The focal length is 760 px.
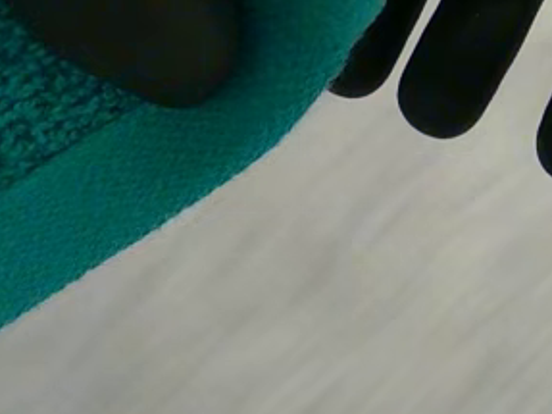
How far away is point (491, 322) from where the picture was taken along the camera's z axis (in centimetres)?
51.2

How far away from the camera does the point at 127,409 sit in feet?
1.64

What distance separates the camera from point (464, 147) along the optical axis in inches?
19.78

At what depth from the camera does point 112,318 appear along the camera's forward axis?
0.50 metres

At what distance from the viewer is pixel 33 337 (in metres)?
0.50

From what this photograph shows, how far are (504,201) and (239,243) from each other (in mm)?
181

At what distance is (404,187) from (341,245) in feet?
0.19

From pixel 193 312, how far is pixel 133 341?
0.04m

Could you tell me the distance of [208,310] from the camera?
49.7 centimetres

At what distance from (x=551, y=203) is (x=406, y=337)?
13.5cm

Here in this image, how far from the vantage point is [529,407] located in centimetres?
51.7

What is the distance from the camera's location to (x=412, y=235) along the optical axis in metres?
0.50

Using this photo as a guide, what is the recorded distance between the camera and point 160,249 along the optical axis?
496 mm

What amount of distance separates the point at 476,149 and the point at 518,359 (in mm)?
147

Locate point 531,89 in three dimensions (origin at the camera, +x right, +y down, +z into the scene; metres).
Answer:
(0.175, -0.080, 0.503)

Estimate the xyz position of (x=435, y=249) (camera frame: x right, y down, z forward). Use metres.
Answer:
(0.108, 0.028, 0.505)

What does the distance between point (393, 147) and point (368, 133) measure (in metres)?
0.02

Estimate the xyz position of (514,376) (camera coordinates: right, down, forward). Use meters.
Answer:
(0.164, 0.116, 0.515)
